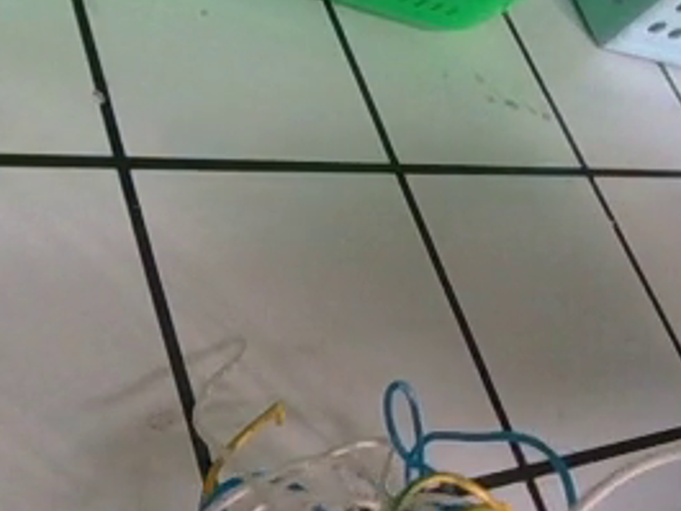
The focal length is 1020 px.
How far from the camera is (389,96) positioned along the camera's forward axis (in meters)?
0.34

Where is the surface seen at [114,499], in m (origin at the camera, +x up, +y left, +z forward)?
(-0.051, 0.048, 0.221)

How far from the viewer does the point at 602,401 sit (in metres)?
0.33

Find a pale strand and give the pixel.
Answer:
(623,473)

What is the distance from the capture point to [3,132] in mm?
248

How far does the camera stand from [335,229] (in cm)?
30.0

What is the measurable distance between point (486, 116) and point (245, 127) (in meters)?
0.11

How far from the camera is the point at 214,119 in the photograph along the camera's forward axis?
0.29 meters

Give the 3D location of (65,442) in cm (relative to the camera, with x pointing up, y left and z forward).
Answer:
(-4.0, 5.9, 22.0)

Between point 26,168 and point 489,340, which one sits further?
point 489,340

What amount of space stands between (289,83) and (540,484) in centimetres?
14.0

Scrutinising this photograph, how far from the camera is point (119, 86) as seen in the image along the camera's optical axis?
27.8 cm

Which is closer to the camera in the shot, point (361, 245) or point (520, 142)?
point (361, 245)

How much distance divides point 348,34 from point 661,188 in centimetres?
15.3

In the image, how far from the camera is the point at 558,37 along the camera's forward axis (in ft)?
1.43

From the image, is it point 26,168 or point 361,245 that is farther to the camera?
point 361,245

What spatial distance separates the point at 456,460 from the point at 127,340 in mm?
97

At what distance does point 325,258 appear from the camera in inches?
11.45
